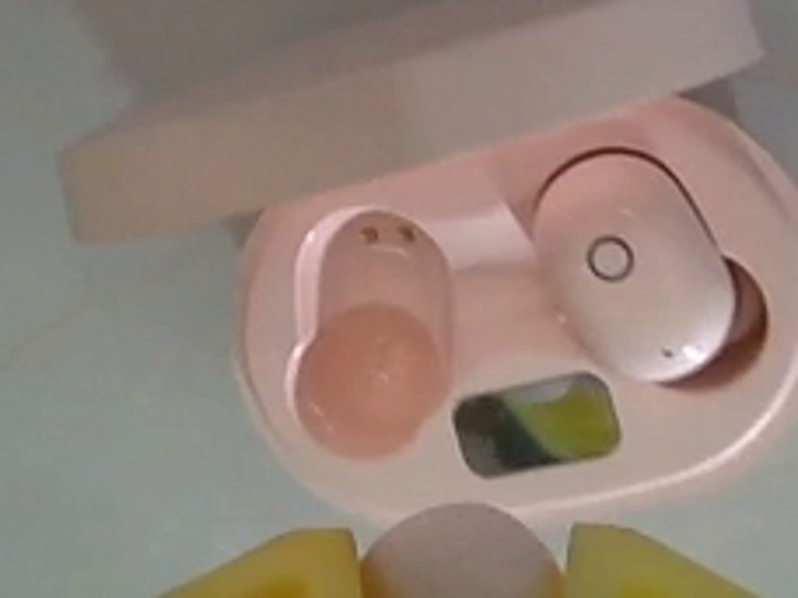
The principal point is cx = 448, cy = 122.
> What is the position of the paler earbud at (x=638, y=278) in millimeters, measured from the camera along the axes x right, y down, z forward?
[17, 14, 126]
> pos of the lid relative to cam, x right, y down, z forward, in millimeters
[3, -4, 95]
